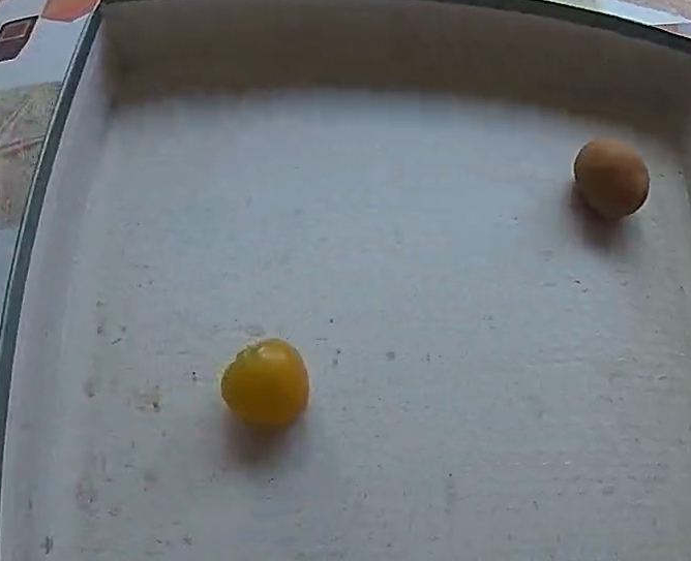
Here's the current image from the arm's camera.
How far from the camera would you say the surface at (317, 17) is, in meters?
0.205 meters

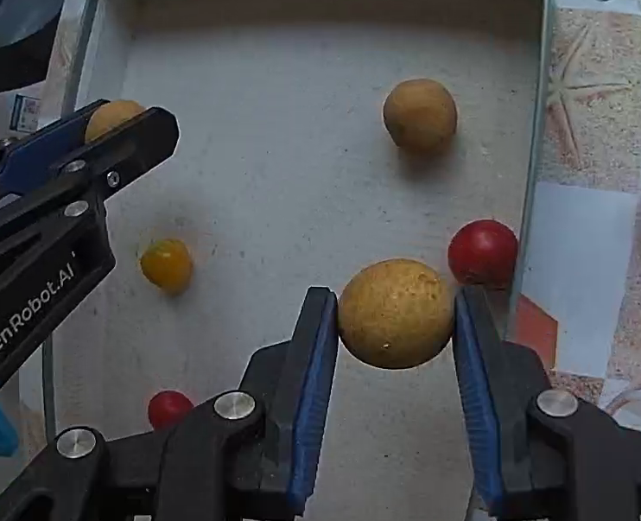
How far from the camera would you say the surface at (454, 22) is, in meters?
0.173 meters

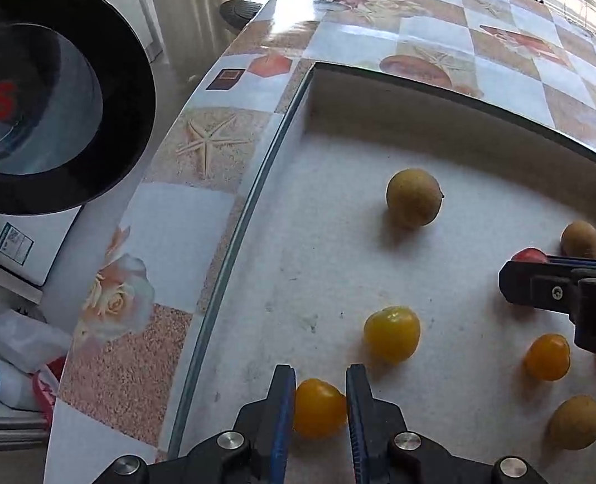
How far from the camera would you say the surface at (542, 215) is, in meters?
0.162 meters

